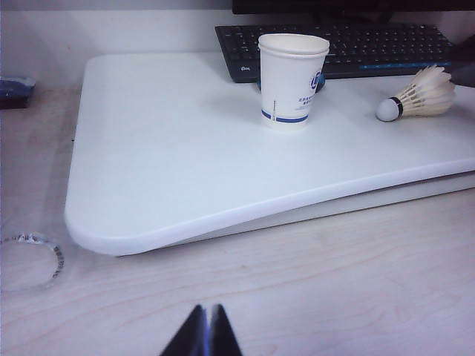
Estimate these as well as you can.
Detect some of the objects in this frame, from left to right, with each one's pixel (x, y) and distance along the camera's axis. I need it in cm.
dark blue object: [15, 92]; 52.5 cm
white paper cup: [291, 64]; 33.8 cm
black keyboard: [356, 50]; 57.2 cm
white shuttlecock: [430, 92]; 41.2 cm

